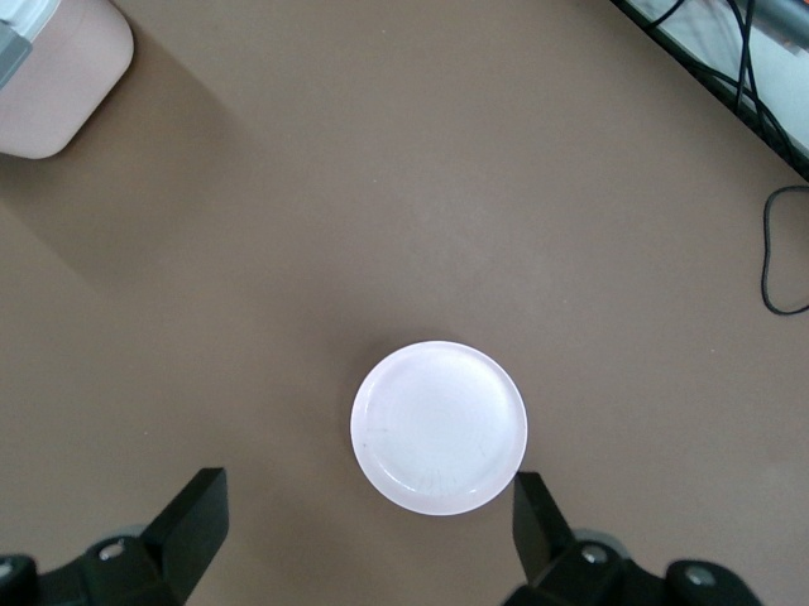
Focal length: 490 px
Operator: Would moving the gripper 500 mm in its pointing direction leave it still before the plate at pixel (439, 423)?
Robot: no
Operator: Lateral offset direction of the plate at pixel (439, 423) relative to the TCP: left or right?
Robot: right
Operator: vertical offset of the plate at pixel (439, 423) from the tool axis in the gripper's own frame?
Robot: 108 mm down
